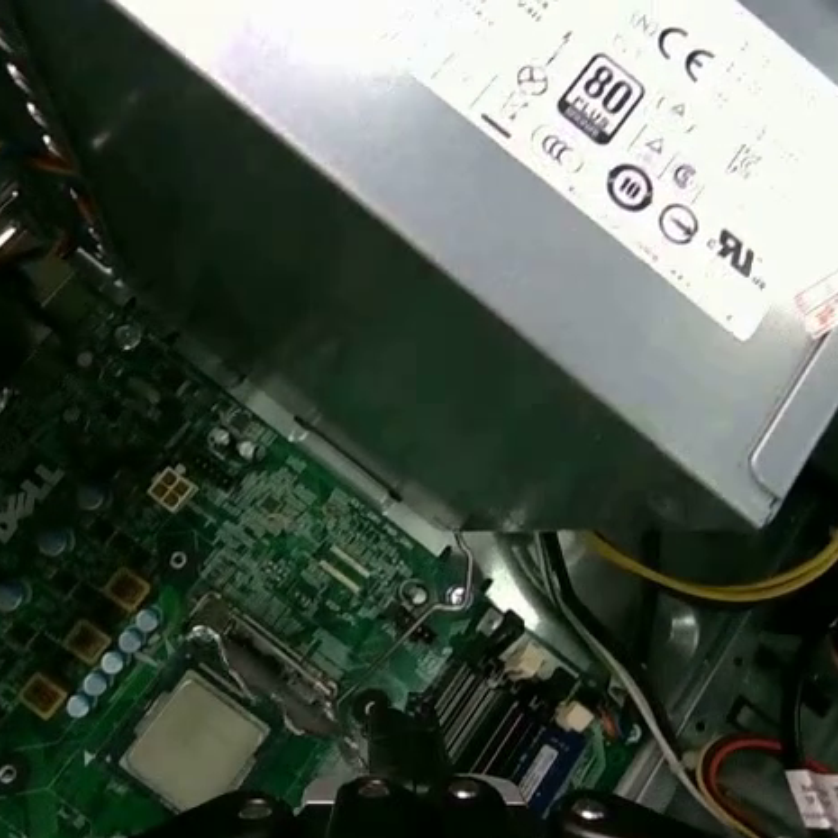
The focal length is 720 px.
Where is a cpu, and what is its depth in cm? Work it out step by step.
Pixel: (197, 739)
Opposite edges: (157, 793), (233, 699)
Span in pixels = sqrt((233 - 157)^2 + (793 - 699)^2) = 121 px
True span ≈ 3.4 cm
Distance = focal length * true span / span in pixels = 720 * 3.4 / 121 = 20.2 cm
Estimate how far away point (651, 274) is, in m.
0.095
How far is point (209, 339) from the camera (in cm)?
22.1
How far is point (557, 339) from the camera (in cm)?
9.1
